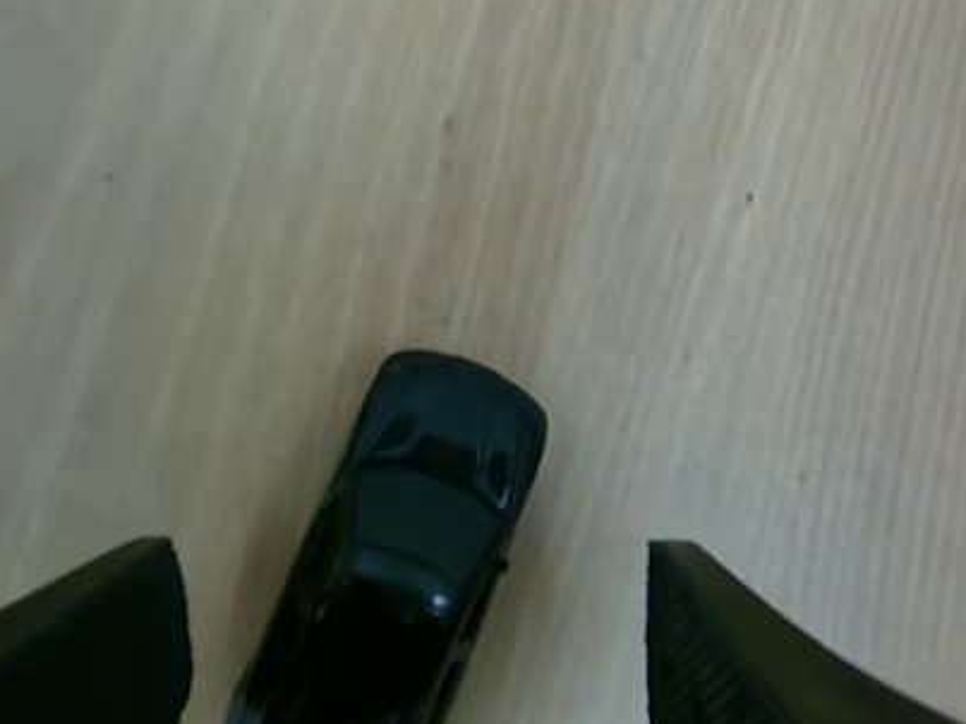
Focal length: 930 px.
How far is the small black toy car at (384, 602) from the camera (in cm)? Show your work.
True size ≈ 2.6 cm
Opposite edges: (296, 563), (473, 641)
Size in the image = √((473 − 296)² + (641 − 563)²) = 193 px
Depth = focal length × true size ÷ size in the image = 930 × 2.6 ÷ 193 = 12.5 cm
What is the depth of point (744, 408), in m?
0.154
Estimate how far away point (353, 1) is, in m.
0.152
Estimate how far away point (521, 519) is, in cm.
14.6
